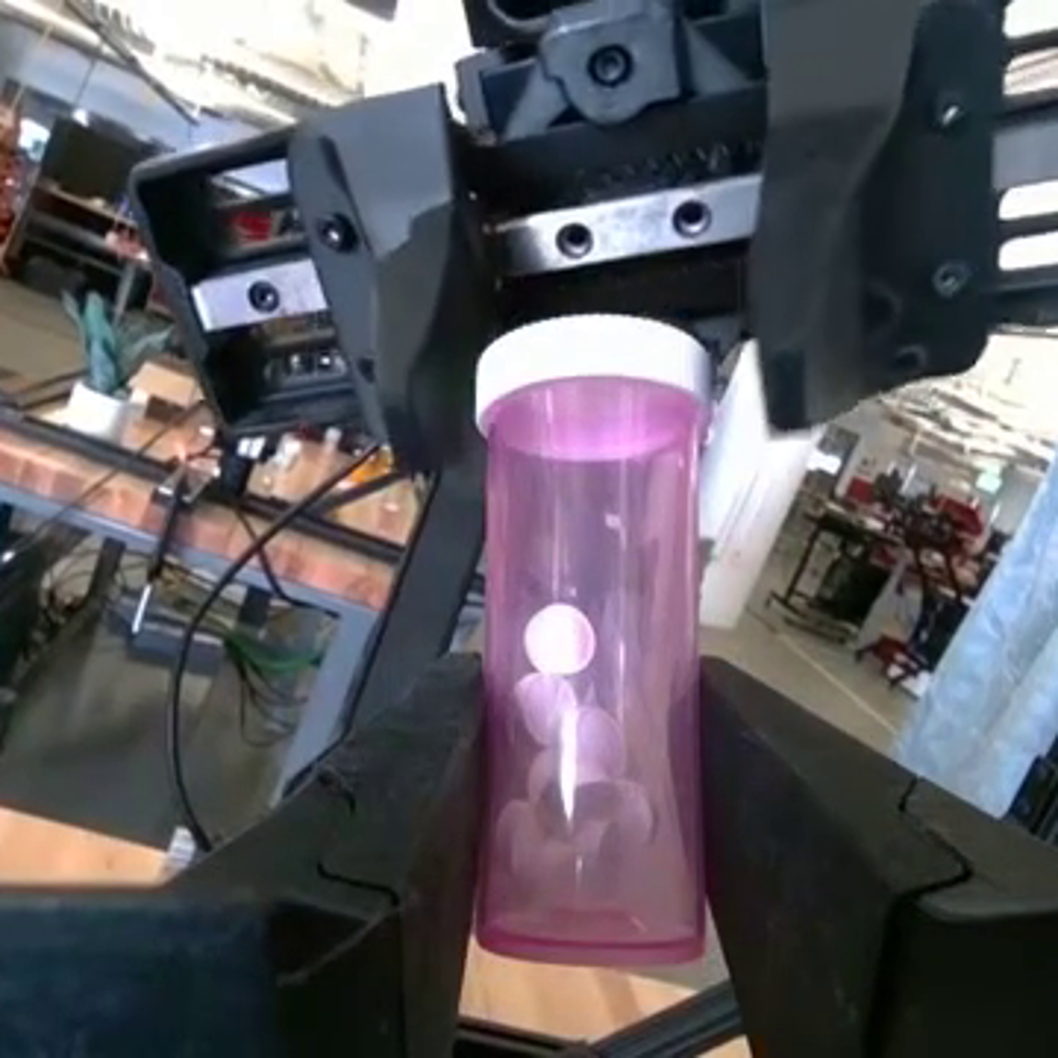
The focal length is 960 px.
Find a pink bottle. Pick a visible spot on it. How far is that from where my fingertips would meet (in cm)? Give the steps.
Where the fingertips would meet: pixel (599, 703), depth ≈ 11.0 cm
Pink bottle: pixel (595, 380), depth ≈ 10.7 cm
Ahead = object depth − fingertip depth = 10.7 − 11.0 = -0.3 cm
Right of the fingertips ≈ -0.1 cm
Down from the fingertips ≈ -3.7 cm
Straight-line distance = √(ahead² + right² + down²) = √((-0.3)² + (-0.1)² + (-3.7)²) = 3.7 cm
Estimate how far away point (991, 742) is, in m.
2.79
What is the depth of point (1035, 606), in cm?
283.9
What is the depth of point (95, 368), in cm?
158.9
